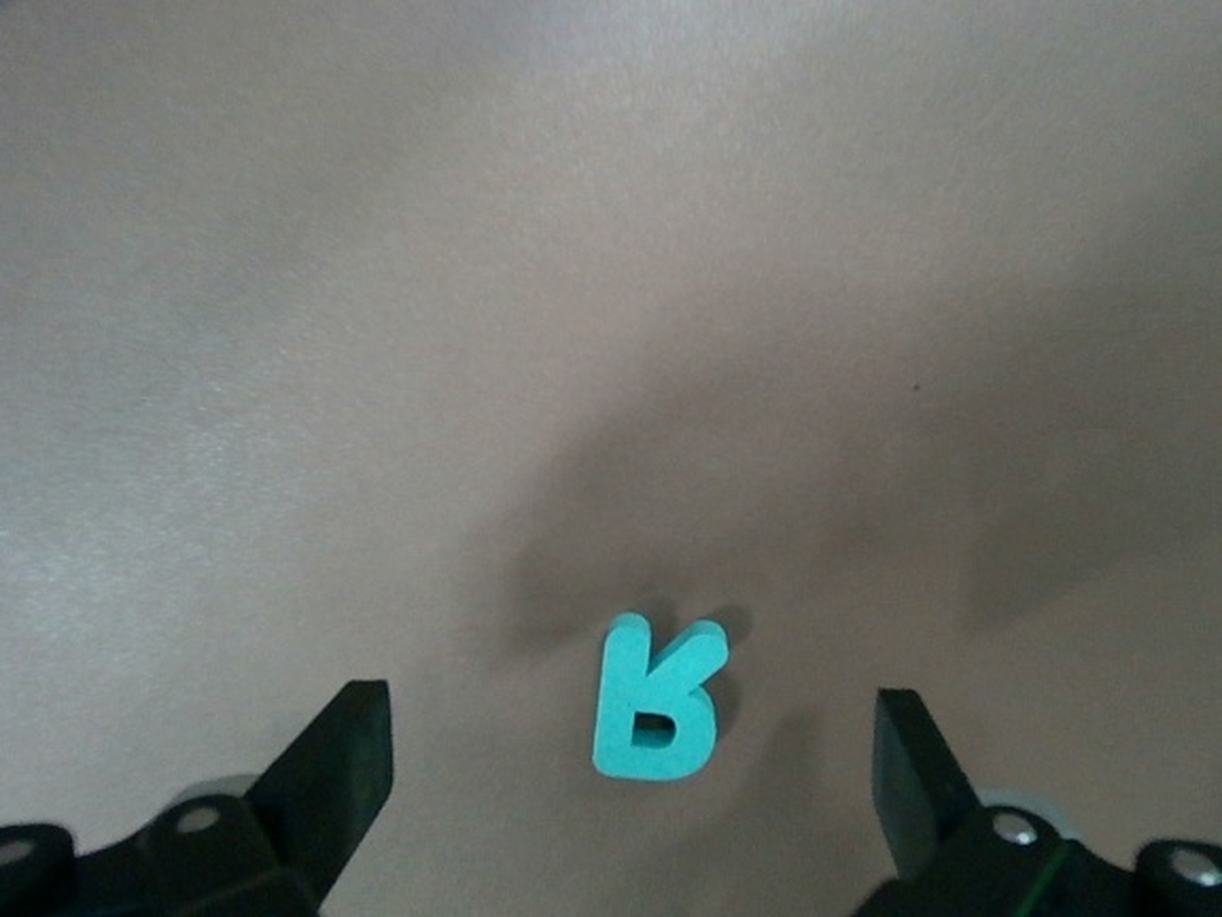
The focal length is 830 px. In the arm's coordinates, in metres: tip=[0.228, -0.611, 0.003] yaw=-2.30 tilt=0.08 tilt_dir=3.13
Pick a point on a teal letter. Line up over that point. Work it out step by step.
Teal letter: pixel (656, 701)
Going straight down, the gripper lands at: (634, 713)
Error right in the image ≈ 0.005 m
Error up in the image ≈ 0.002 m
Image right, in the arm's axes = (cos(yaw), sin(yaw)) = (cos(-2.30), sin(-2.30)) = (-0.666, -0.746)
Image up, in the arm's axes = (-sin(yaw), cos(yaw)) = (0.746, -0.666)
Move = error right * image right + error up * image up = 0.005 * (-0.666, -0.746) + 0.002 * (0.746, -0.666) = (-0.002, -0.005) m
New position = tip + move = (0.228, -0.611) + (-0.002, -0.005) = (0.226, -0.616) m
Length of the move = sqrt((-0.002)^2 + (-0.005)^2) = 0.005 m
Lined up to begin with (within 0.02 m)? 0.005 < 0.02, so yes
